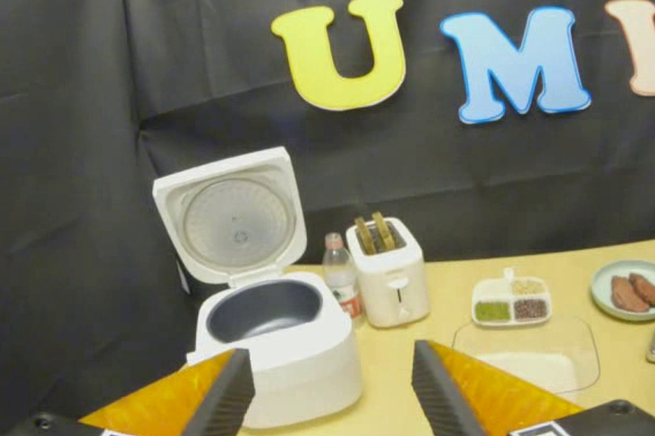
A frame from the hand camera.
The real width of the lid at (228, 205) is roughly 25.3 centimetres.
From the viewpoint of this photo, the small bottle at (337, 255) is 70.8 centimetres away.
